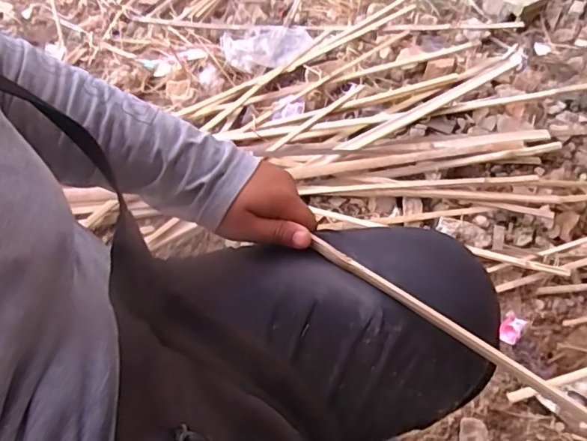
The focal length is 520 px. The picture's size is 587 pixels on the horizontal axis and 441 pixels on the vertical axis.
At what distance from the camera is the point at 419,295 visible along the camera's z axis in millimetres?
402

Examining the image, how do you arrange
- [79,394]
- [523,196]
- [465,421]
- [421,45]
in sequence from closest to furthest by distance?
[79,394], [465,421], [523,196], [421,45]

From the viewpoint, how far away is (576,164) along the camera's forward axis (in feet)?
3.331

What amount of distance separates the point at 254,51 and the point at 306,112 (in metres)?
0.209

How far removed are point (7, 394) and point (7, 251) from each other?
6.4 cm

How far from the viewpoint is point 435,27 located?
1.197m

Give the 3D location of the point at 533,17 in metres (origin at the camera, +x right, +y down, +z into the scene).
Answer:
(0.576, -0.486, 1.239)

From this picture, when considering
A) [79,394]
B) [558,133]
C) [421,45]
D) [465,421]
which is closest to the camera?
[79,394]

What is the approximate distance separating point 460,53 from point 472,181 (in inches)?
15.26

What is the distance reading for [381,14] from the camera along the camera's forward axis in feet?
4.043

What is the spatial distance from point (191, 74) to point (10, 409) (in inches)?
36.23

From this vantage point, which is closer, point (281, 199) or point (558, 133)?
point (281, 199)

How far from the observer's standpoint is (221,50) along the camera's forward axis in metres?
1.103

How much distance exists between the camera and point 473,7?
1.284 meters

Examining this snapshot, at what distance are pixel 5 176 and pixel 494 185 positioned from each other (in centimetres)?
85.2

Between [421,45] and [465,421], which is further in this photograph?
[421,45]

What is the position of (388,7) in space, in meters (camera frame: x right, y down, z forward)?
(0.230, -0.517, 1.253)

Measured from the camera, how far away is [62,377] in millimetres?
266

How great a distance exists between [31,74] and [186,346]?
10.91 inches

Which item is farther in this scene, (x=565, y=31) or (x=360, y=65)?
(x=565, y=31)

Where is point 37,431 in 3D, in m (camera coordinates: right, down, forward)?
(-0.125, 0.103, 0.251)

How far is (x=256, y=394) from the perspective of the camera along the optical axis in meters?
0.295

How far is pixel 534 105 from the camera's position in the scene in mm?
1031
